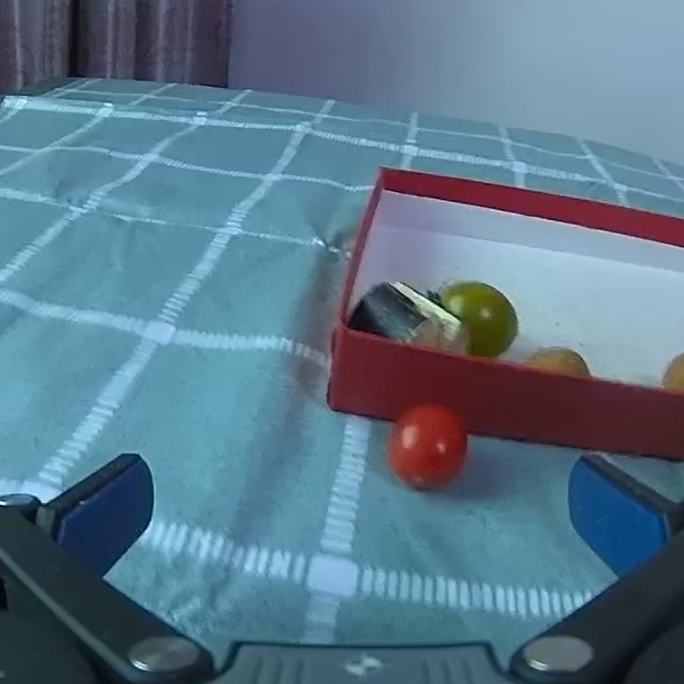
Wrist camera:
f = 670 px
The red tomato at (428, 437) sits 205mm from the camera.
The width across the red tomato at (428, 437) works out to 25mm.
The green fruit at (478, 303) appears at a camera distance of 262mm.
